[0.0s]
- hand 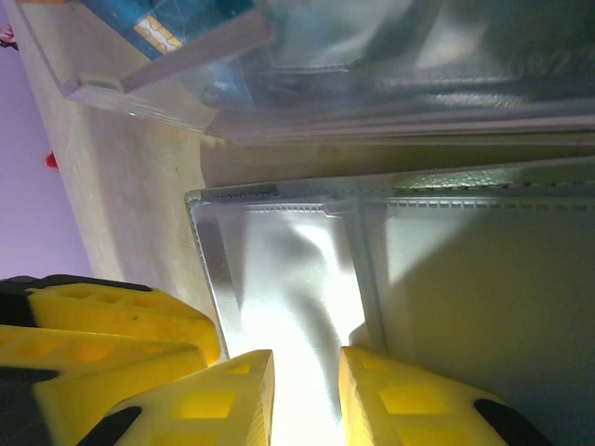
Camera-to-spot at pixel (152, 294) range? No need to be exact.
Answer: 14 centimeters
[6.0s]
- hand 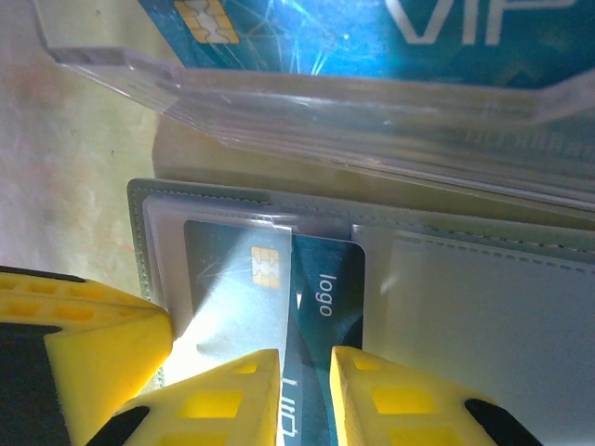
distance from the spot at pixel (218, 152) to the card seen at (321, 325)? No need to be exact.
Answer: 6 centimeters
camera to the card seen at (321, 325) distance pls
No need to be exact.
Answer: 9 centimeters
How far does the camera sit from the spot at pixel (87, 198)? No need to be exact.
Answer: 16 centimeters
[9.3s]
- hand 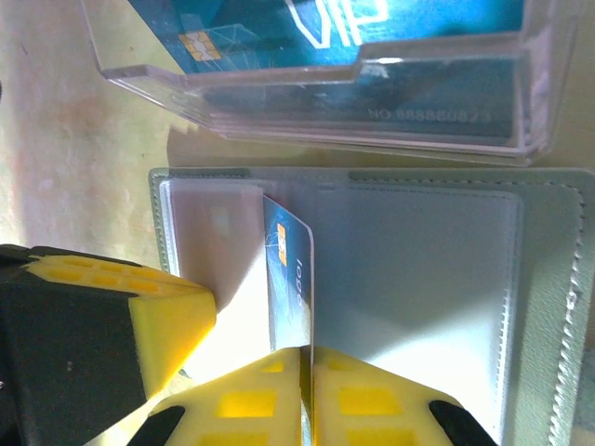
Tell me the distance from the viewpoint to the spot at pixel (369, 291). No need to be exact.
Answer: 11 centimeters
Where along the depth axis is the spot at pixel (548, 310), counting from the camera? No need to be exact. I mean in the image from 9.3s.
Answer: 8 centimeters
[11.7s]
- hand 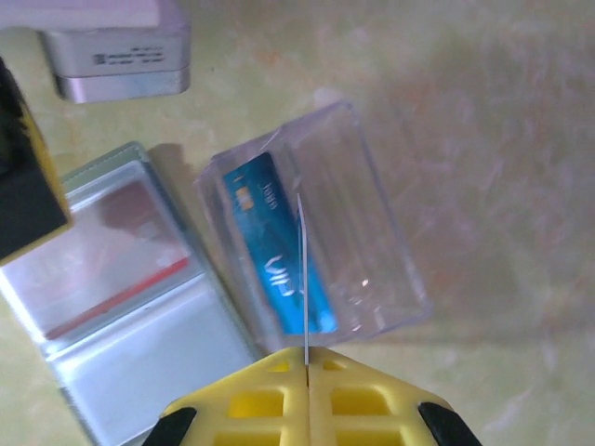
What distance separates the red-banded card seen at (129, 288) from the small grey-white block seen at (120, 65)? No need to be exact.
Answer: 13 centimeters
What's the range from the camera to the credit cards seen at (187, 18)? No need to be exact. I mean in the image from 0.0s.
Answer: 6 centimeters
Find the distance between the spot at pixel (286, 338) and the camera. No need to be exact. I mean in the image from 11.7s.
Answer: 22 centimeters
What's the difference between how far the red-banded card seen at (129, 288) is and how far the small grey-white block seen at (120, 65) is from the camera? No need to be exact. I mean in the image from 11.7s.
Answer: 9 centimeters
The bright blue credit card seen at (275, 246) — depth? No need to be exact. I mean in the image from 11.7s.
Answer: 18 centimeters
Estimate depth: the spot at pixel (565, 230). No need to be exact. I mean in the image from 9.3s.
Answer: 8 centimeters
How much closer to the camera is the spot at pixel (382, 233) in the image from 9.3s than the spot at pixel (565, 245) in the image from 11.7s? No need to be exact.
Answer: 13 centimeters
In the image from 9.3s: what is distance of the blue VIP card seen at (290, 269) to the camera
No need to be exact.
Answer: 11 centimeters
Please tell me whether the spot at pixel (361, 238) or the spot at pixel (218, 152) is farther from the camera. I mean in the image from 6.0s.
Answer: the spot at pixel (218, 152)
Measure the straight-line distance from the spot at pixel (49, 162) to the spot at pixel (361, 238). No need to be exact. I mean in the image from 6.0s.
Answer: 16 centimeters
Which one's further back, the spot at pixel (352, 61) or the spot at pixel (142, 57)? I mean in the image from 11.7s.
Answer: the spot at pixel (352, 61)
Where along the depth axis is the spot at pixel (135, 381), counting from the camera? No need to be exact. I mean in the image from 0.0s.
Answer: 9 centimeters
